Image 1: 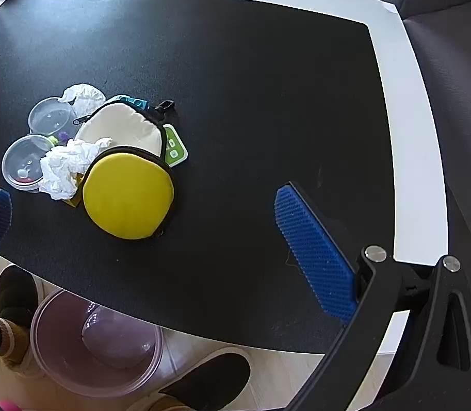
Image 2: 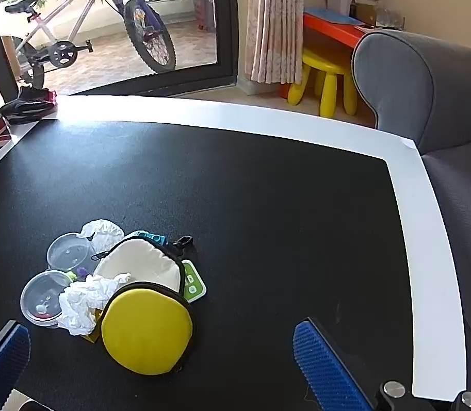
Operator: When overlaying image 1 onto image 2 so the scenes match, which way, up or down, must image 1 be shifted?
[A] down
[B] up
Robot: [A]
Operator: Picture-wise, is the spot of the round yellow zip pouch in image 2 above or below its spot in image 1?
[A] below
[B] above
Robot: [A]
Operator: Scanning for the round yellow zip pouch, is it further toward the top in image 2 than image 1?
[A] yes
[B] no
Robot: [B]
